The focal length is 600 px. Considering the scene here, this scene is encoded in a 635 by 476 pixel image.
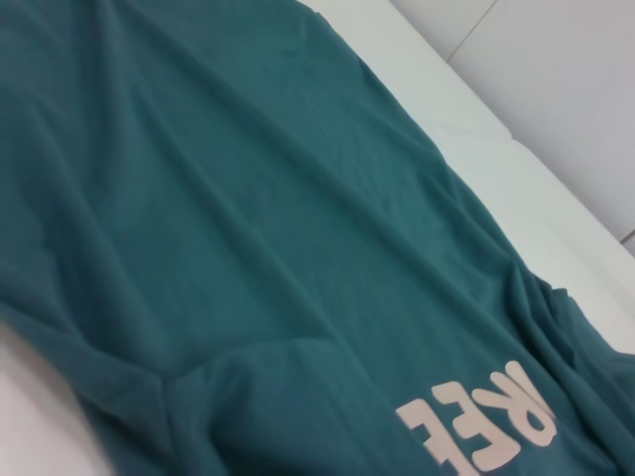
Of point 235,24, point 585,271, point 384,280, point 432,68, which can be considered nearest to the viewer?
point 384,280

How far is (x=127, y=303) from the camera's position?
249 millimetres

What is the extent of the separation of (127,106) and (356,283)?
0.172 meters

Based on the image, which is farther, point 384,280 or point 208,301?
point 384,280

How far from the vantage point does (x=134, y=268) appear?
27.7cm

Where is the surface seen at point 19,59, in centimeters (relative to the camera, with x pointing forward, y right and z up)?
(33.5, -16.0, 10.1)

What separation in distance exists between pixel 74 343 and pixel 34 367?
0.053ft

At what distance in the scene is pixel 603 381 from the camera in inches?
17.25

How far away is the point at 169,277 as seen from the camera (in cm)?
28.6

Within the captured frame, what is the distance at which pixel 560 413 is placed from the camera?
1.307 ft

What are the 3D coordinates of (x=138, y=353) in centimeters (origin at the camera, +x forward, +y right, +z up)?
(23.6, -6.7, -4.3)

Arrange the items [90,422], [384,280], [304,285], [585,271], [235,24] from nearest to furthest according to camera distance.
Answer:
1. [90,422]
2. [304,285]
3. [384,280]
4. [235,24]
5. [585,271]

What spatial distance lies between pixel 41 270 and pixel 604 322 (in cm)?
51.0

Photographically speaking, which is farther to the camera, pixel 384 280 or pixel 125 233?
pixel 384 280

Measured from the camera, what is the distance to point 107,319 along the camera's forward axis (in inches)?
9.50

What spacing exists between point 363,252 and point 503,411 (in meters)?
0.130

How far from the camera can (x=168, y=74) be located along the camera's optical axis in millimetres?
423

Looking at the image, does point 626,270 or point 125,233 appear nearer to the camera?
point 125,233

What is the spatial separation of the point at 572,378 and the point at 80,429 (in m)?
0.331

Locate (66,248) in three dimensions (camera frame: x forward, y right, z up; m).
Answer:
(0.258, -0.103, -0.003)

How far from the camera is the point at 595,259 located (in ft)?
2.290

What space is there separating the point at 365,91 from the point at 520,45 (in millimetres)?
399

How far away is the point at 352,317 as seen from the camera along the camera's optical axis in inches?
13.76
